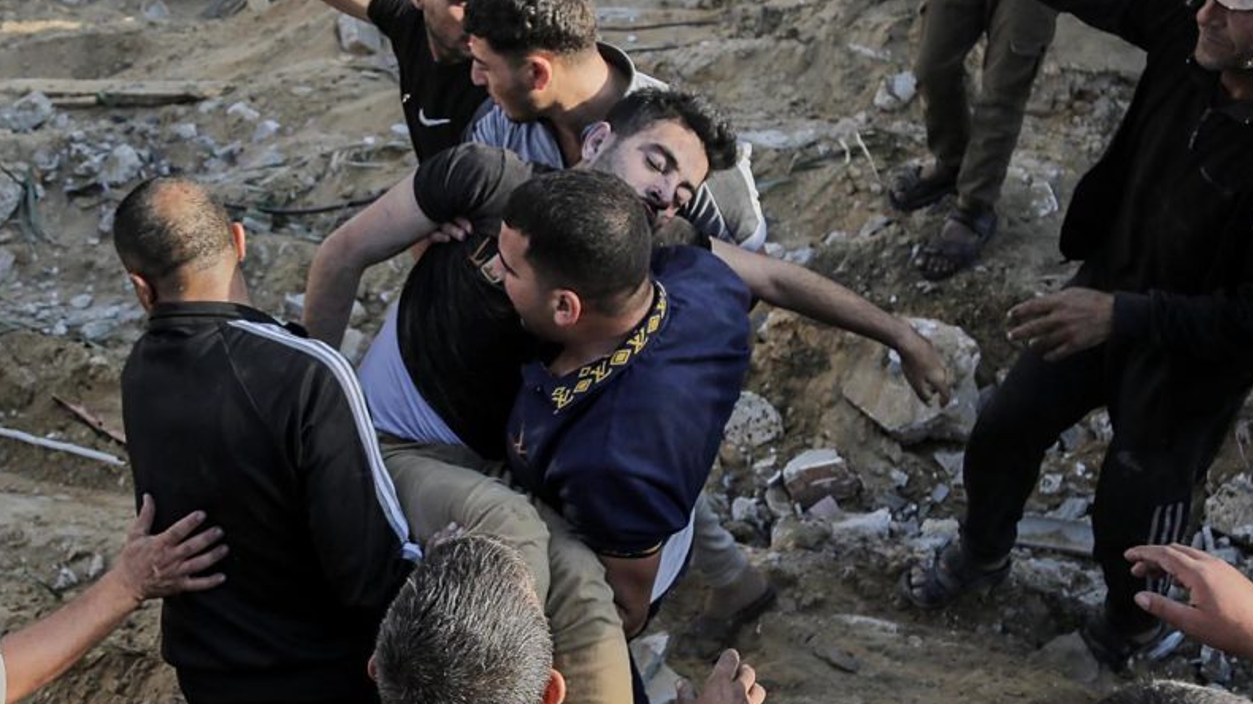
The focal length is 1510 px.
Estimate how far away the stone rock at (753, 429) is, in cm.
548.0
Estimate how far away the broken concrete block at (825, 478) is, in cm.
520.7
